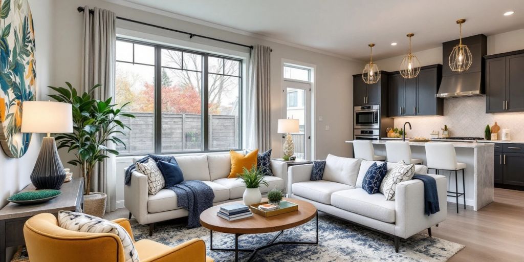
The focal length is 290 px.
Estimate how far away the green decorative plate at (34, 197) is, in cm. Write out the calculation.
Opposite edges: (7, 199), (60, 194)
Actual span ≈ 34.2 cm
Apparent span = √((60 − 7)² + (199 − 194)²) = 53 px
Distance from the camera = focal length × actual span ÷ apparent span = 290 × 34.2 ÷ 53 = 187.1 cm
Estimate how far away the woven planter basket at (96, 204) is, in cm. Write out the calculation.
Opposite edges: (95, 192), (95, 216)
Actual span ≈ 27.6 cm
Apparent span = 216 − 192 = 24 px
Distance from the camera = focal length × actual span ÷ apparent span = 290 × 27.6 ÷ 24 = 333.5 cm
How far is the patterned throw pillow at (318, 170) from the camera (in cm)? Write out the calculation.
Opposite edges: (319, 160), (316, 180)
Actual span ≈ 29.7 cm
Apparent span = √((319 − 316)² + (180 − 160)²) = 20 px
Distance from the camera = focal length × actual span ÷ apparent span = 290 × 29.7 ÷ 20 = 430.6 cm
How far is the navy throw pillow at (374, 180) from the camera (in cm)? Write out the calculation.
Opposite edges: (383, 162), (370, 194)
Actual span ≈ 38.9 cm
Apparent span = √((383 − 370)² + (194 − 162)²) = 35 px
Distance from the camera = focal length × actual span ÷ apparent span = 290 × 38.9 ÷ 35 = 322.3 cm
